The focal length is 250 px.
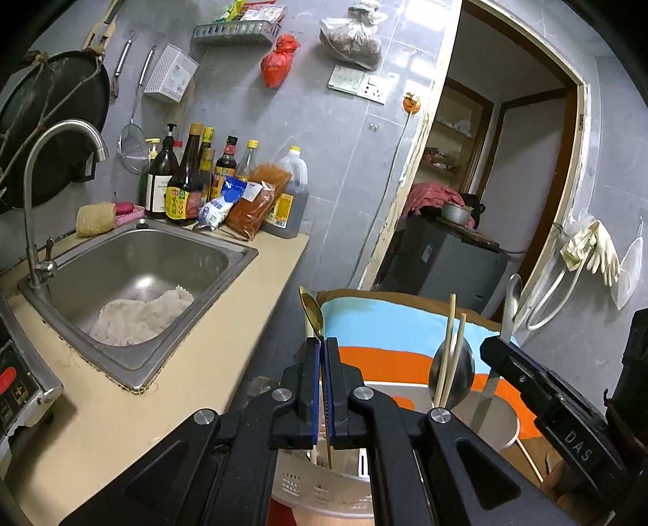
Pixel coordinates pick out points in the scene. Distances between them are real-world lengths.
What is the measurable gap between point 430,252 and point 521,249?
1.868 ft

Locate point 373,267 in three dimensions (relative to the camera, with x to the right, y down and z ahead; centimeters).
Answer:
(17.4, -4.7, 80.7)

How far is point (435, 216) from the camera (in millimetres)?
1468

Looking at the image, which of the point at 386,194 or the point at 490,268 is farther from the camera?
the point at 490,268

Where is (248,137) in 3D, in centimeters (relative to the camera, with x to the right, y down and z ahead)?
(-21.9, -43.8, 64.3)

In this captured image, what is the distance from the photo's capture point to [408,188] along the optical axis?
2.272 ft

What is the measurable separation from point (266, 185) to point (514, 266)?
1.316 metres

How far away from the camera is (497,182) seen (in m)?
1.354

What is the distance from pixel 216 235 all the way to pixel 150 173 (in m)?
0.263

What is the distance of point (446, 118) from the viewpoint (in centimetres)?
155.0

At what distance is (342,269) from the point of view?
0.806 meters

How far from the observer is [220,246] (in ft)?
1.719

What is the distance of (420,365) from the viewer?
1.119 ft

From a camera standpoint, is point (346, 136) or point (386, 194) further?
point (386, 194)

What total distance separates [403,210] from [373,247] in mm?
1164

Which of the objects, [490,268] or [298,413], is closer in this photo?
[298,413]

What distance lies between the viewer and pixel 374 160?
64.9cm

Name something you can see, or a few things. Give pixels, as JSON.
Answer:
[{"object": "white utensil holder", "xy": [324, 492]}]
